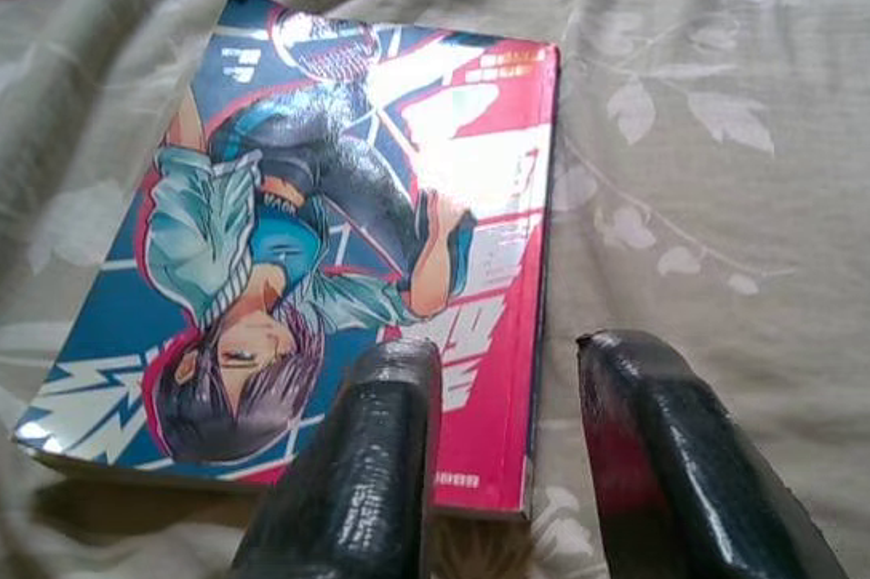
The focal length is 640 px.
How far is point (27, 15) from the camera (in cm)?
29.9
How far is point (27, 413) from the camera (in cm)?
18.9
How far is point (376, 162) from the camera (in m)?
0.25
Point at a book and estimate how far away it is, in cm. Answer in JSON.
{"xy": [341, 192], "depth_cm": 24.3}
